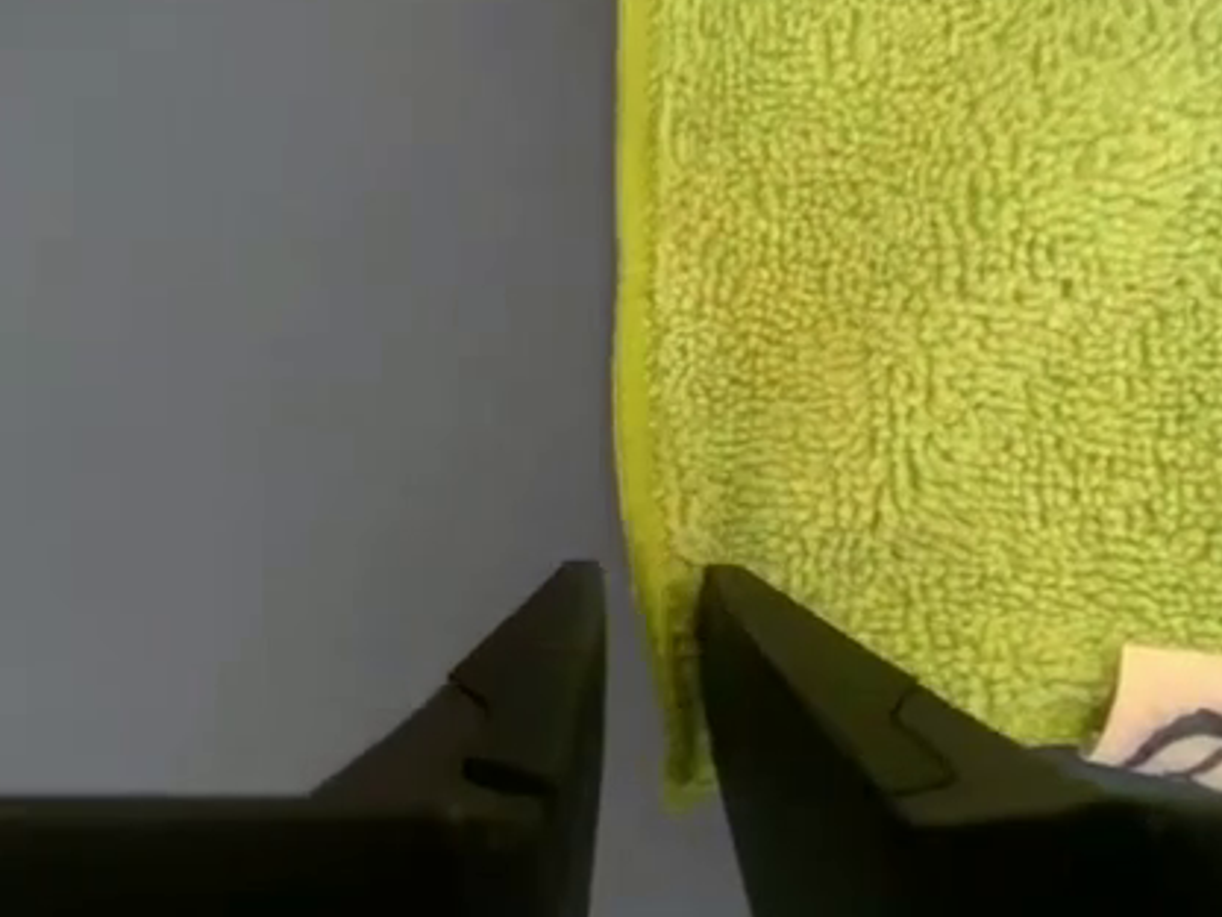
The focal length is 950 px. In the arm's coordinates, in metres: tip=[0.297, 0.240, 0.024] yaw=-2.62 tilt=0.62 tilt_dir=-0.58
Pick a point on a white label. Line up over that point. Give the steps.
White label: pixel (1214, 727)
Where the gripper would land: (686, 606)
Offset right in the image ≈ 0.063 m
Offset up in the image ≈ -0.014 m
Image right, in the arm's axes = (cos(yaw), sin(yaw)) = (cos(-2.62), sin(-2.62)) = (-0.867, -0.498)
Image up, in the arm's axes = (-sin(yaw), cos(yaw)) = (0.498, -0.867)
Move = offset right · image right + offset up · image up = 0.063 · (-0.867, -0.498) + (-0.014) · (0.498, -0.867) = (-0.062, -0.019) m
Goal = tip + move = (0.297, 0.240) + (-0.062, -0.019) = (0.235, 0.221) m
Distance to move = √((-0.062)² + (-0.019)²) = 0.065 m
Lined up already (within 0.02 m)? 0.065 ≥ 0.02, so no
